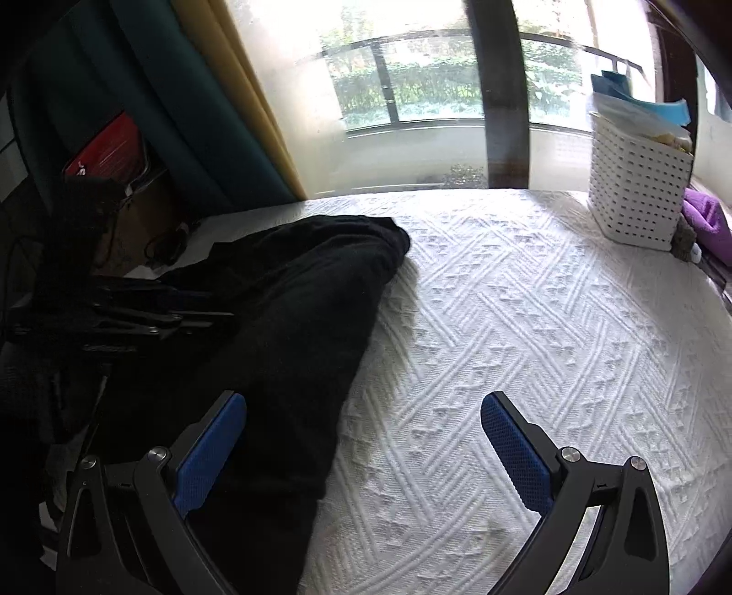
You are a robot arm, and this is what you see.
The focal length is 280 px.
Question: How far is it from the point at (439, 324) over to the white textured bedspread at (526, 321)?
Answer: 6.5 cm

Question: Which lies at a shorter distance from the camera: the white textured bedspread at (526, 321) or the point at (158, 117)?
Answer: the white textured bedspread at (526, 321)

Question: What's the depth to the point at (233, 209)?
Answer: 41.2 cm

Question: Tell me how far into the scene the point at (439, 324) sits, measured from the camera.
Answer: 19.8 cm

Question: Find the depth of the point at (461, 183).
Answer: 38.1 cm

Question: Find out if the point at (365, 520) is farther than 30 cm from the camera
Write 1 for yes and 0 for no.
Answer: 0

